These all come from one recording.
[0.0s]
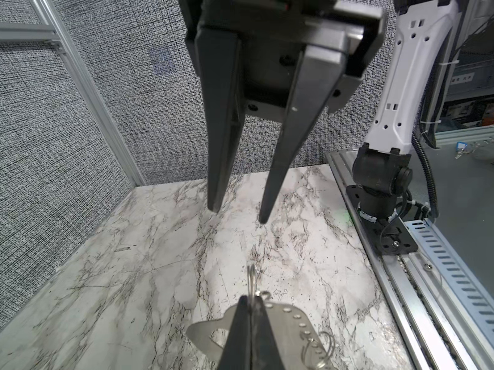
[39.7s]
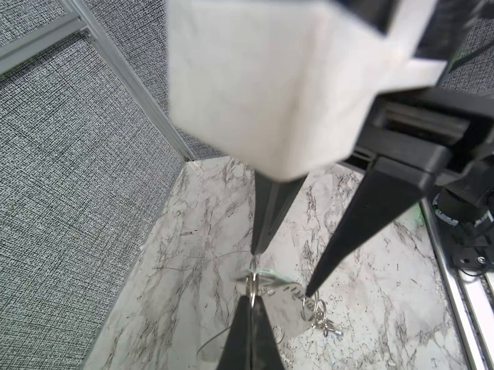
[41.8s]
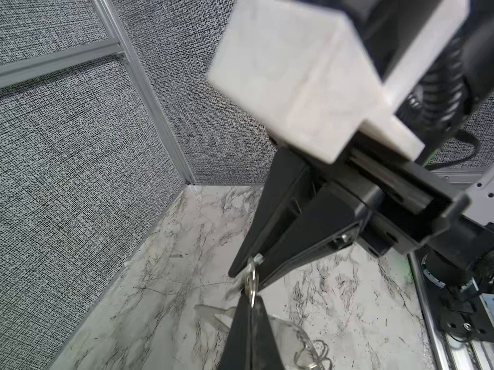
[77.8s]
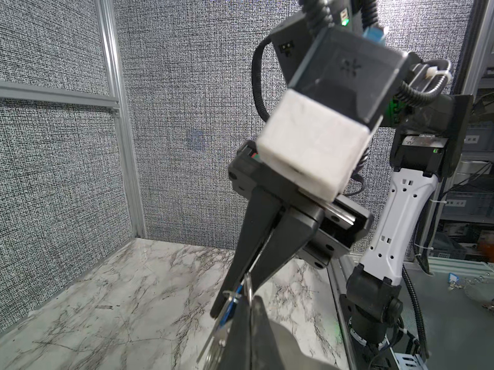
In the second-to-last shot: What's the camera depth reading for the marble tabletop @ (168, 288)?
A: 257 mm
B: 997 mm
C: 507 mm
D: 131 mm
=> C
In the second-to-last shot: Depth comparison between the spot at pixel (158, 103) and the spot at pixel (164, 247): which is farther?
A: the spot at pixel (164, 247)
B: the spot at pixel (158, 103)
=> B
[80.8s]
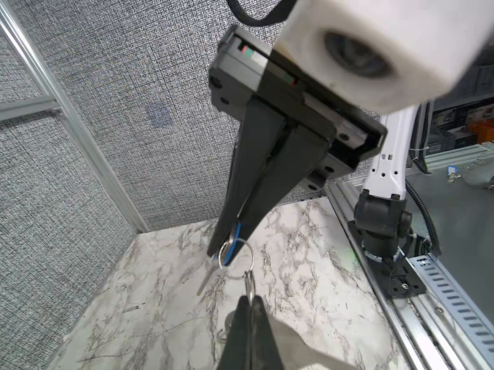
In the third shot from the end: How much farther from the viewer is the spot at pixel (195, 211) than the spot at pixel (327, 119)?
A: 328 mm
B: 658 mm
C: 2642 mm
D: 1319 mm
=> B
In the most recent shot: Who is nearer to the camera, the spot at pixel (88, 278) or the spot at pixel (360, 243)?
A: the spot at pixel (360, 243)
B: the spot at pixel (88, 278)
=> A
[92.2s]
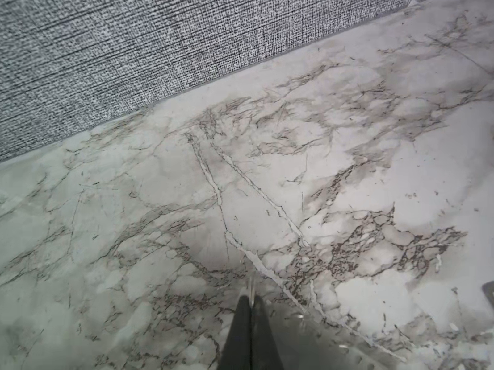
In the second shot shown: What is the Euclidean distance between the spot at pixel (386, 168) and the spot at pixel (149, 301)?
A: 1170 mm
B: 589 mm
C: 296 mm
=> B
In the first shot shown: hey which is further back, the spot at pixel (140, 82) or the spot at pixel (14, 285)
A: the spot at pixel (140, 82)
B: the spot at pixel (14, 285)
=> A
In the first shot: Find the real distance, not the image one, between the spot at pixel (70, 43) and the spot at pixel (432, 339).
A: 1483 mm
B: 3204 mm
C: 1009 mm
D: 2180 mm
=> C
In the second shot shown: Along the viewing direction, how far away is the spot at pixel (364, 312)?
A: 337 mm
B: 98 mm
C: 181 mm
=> A
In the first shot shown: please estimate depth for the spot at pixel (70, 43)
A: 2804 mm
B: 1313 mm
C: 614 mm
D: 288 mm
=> C
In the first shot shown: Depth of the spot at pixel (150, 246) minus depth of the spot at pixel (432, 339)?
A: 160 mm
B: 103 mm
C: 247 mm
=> C
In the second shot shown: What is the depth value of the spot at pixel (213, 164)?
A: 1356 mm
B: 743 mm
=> B
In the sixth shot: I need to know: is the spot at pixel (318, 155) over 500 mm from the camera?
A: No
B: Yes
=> A
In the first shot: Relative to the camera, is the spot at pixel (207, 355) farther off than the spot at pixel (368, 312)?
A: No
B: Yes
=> A
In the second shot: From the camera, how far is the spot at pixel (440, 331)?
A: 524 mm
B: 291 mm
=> B
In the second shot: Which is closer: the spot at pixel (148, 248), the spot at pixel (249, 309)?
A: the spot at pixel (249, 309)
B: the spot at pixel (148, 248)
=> A
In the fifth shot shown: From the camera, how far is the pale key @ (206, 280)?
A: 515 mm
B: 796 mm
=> A
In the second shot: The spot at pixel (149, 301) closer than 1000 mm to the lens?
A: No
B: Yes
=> B
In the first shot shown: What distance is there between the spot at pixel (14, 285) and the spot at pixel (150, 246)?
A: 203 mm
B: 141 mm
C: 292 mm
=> C
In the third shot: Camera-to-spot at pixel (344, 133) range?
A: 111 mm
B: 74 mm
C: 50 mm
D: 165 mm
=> C
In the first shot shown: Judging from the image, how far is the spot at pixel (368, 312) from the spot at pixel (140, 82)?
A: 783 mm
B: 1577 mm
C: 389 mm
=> A
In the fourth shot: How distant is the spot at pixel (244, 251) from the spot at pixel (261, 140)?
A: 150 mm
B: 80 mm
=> B
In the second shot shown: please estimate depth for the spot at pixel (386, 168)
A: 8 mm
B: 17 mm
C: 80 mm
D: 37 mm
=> C
